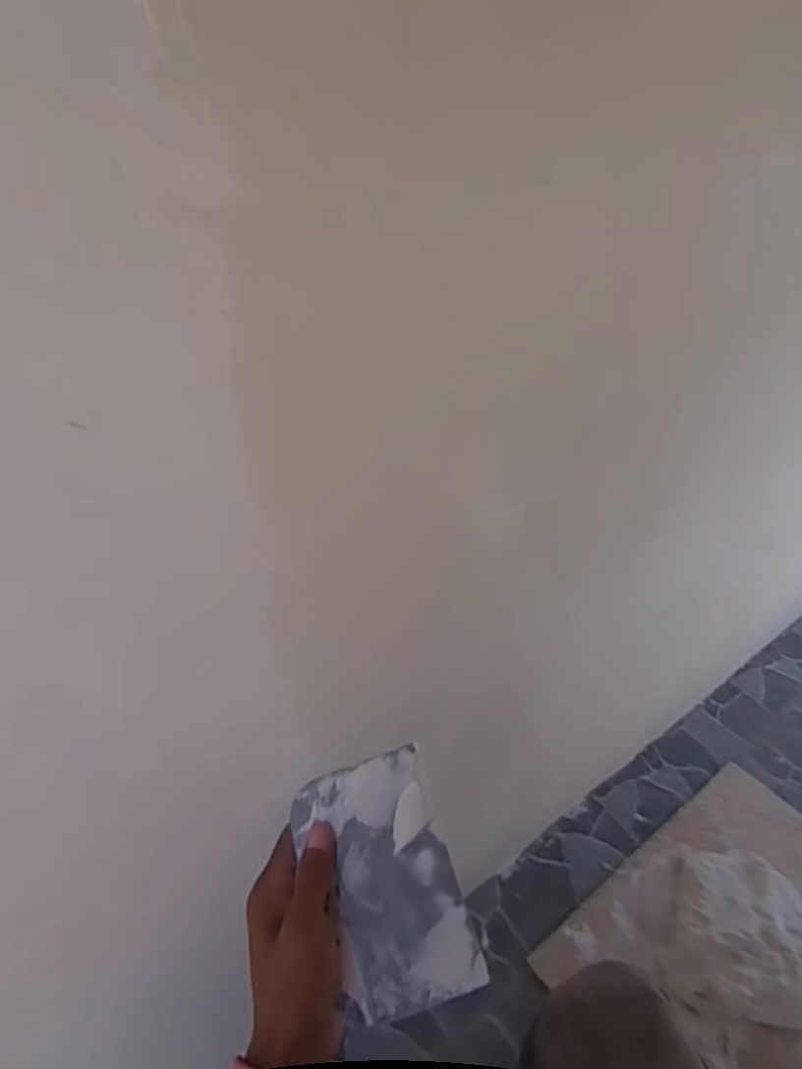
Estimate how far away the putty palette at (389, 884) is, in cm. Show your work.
Endpoints: (345, 768), (422, 1012)
Actual size ≈ 15.7 cm
Size in pixels = √((422 − 345)² + (1012 − 768)²) = 256 px
Focal length ≈ 680 px
Distance from the camera = focal length × actual size ÷ size in pixels = 680 × 15.7 ÷ 256 = 41.7 cm
